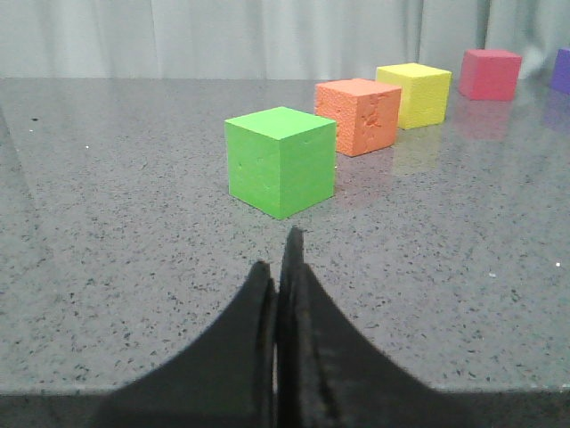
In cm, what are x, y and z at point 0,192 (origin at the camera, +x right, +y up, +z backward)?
(-22.8, 0.2, -35.3)

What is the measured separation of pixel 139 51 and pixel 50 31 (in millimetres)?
146

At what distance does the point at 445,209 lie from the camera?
0.329 m

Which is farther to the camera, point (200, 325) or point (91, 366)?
point (200, 325)

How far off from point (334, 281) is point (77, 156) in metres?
0.303

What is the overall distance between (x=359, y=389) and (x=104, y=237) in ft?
0.860

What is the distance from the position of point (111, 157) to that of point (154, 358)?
0.898 ft

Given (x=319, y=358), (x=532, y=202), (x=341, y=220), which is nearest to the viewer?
(x=319, y=358)

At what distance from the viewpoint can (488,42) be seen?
728 millimetres

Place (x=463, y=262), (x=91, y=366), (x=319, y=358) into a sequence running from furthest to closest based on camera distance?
(x=463, y=262) > (x=91, y=366) > (x=319, y=358)

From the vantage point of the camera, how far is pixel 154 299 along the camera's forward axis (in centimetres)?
23.5

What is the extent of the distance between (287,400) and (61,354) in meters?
0.158

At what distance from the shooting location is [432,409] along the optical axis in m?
0.060

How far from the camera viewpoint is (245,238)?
0.291 m

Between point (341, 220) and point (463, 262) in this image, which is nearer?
point (463, 262)

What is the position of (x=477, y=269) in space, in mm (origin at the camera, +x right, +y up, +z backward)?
(114, -45, -260)

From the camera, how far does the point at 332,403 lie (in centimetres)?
6.1

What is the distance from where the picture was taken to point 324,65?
75.0 cm

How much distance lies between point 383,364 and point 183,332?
160 mm

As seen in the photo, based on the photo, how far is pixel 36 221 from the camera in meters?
0.311

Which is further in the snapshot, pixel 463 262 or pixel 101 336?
pixel 463 262

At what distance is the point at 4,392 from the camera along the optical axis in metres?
0.183

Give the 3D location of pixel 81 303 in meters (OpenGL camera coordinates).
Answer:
(-0.108, -0.058, -0.232)
